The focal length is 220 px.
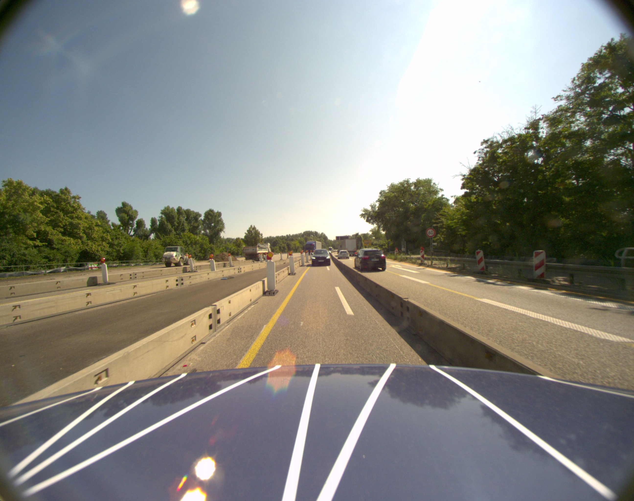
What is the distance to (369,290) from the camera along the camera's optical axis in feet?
24.6

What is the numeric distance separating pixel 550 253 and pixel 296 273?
52.1ft

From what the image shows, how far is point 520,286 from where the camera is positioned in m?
8.76

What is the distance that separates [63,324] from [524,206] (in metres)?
22.1

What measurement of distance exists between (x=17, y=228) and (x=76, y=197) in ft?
35.0

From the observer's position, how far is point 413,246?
45171mm

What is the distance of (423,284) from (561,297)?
431 centimetres

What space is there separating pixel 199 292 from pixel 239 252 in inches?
2666

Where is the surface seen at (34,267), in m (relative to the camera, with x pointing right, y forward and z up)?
(-26.85, 21.04, -1.38)

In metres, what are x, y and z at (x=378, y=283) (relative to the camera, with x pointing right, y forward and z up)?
(2.98, 11.04, -1.50)

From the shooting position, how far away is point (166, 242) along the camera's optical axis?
156ft

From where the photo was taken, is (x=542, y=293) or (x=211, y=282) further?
(x=211, y=282)

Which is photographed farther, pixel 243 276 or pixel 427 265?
pixel 427 265

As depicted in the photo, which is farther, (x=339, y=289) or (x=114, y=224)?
(x=114, y=224)

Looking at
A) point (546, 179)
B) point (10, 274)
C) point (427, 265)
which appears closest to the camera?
point (546, 179)

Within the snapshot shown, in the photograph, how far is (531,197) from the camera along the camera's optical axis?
1287 cm

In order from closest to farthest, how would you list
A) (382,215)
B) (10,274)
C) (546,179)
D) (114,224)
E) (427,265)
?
(546,179)
(427,265)
(10,274)
(114,224)
(382,215)

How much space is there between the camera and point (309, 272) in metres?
16.6

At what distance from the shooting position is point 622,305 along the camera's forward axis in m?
5.76

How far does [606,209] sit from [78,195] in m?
48.7

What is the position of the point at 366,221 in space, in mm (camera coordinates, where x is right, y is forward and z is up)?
(14665, 67659, 9659)

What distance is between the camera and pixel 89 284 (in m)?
12.1

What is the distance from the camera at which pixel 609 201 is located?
9.58 m
